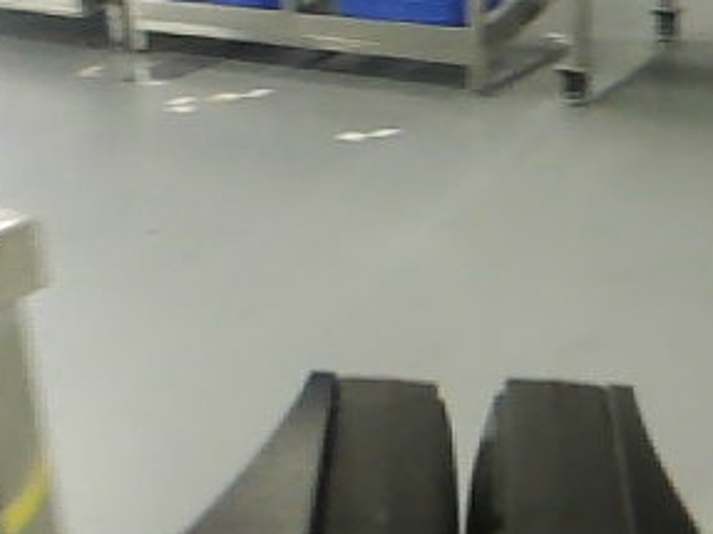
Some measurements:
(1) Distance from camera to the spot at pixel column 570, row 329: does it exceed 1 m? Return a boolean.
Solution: True
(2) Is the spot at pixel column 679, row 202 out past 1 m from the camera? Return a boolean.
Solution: True
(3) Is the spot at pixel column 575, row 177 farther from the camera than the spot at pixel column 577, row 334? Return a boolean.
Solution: True
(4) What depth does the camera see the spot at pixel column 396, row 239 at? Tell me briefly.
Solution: Roughly 2.38 m from the viewpoint.
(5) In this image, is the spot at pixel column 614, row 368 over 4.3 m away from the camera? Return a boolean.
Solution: False
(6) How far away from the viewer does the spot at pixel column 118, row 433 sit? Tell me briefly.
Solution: Estimated at 1.94 m.
